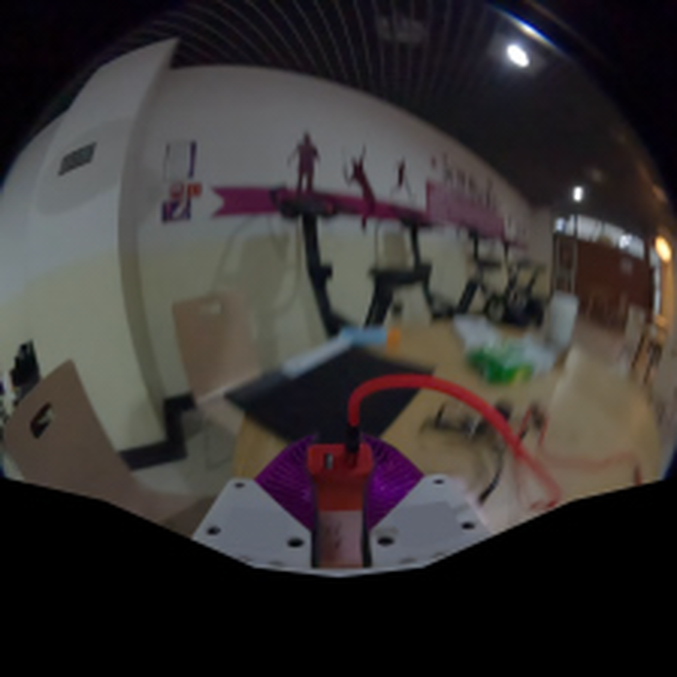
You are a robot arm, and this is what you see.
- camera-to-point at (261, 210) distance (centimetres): 162
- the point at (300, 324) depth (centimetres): 206
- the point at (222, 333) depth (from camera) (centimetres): 113
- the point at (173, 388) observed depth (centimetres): 158
